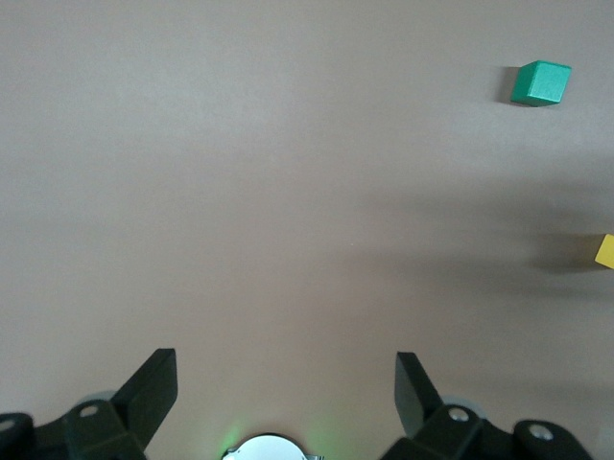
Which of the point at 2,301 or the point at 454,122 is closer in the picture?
the point at 454,122

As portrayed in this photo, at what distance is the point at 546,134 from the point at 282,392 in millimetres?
634

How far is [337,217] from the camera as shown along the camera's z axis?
618 millimetres

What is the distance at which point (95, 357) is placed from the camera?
0.693 meters

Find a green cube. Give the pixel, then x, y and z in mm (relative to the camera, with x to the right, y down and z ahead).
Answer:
(539, 83), at (323, -211, 517)

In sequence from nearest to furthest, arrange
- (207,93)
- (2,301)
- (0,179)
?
(207,93)
(0,179)
(2,301)

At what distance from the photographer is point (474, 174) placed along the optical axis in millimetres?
596

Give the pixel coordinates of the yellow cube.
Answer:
(604, 251)

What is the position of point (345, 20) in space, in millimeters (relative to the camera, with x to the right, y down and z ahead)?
(53, -317, 547)

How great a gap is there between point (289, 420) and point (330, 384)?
0.113 meters

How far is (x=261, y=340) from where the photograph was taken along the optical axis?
67.5 cm

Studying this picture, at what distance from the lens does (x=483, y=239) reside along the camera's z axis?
0.621 m

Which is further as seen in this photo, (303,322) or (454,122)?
(303,322)

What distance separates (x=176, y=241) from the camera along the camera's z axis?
0.635 metres

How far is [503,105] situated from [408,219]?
0.742 ft

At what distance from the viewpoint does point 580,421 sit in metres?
0.698

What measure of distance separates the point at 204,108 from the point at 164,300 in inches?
13.34

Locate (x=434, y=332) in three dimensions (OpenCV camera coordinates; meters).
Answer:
(0.222, 0.175, 0.663)

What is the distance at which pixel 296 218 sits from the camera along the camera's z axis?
2.033ft
